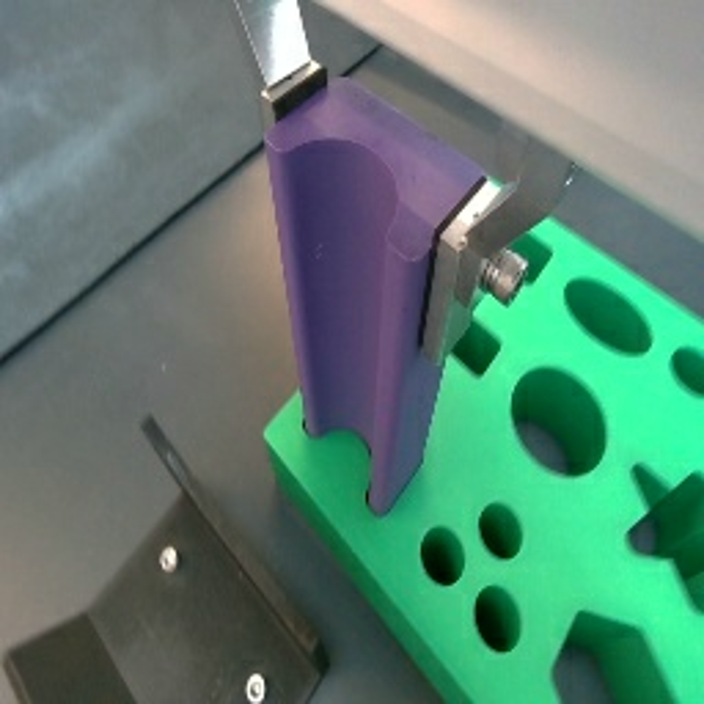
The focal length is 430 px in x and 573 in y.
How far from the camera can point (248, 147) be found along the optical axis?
0.424m

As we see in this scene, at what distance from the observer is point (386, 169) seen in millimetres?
120

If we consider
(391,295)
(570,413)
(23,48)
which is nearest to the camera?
(391,295)

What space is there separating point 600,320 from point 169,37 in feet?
1.320

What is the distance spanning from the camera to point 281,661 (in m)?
0.227

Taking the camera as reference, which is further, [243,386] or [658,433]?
[243,386]

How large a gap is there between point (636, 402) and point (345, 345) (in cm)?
17.9

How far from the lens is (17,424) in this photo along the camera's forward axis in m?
0.299

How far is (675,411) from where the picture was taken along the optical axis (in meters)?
0.240

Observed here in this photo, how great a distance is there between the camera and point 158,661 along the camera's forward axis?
8.98 inches

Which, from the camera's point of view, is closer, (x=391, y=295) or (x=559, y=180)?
(x=559, y=180)

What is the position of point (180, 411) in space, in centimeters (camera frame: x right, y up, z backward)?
(-11.5, -3.1, -30.1)

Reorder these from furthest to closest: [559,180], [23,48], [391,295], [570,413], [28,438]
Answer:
[23,48], [28,438], [570,413], [391,295], [559,180]

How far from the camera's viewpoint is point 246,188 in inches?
15.94

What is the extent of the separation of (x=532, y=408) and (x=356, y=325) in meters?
0.167

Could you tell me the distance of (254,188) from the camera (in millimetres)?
405

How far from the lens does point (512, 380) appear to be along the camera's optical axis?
0.824ft

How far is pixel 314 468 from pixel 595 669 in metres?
0.170

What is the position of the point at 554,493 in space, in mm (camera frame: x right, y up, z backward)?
(109, -55, -221)

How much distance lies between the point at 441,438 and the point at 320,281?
0.368ft

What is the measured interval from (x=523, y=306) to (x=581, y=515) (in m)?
0.103

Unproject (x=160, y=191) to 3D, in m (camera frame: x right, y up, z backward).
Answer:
(-0.163, 0.107, -0.379)
